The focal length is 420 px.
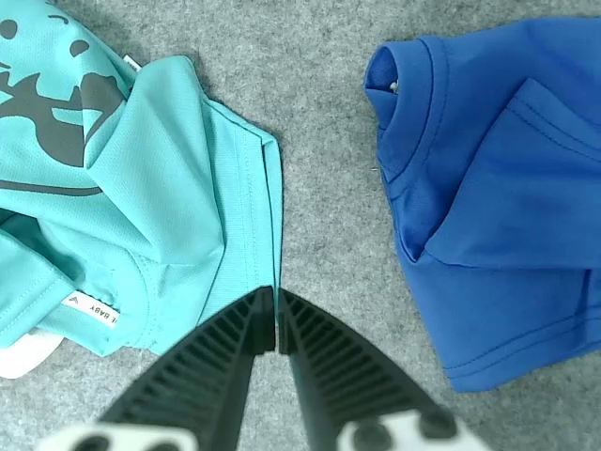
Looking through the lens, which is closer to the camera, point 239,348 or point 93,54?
point 239,348

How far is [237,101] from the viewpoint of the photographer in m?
0.238

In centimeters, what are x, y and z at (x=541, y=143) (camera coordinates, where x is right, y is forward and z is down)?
(12.7, 22.2, -4.3)

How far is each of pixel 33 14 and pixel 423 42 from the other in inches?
7.71

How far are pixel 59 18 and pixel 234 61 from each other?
0.090 metres

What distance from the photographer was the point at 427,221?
0.225 meters

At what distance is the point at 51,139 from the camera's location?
0.214 metres

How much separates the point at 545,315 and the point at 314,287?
12.7cm

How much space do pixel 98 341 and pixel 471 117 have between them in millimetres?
245

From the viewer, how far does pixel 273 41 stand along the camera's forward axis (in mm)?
233

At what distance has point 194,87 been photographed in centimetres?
22.5

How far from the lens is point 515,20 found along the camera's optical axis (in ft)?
0.731

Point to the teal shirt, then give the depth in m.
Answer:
(142,188), 0.211 m

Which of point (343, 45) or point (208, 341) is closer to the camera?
point (208, 341)

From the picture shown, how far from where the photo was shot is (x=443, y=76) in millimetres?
198

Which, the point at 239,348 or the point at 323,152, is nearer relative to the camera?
the point at 239,348

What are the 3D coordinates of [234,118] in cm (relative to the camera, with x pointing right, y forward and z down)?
(-3.6, 23.5, -6.0)

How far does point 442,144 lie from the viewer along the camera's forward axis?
0.217 metres
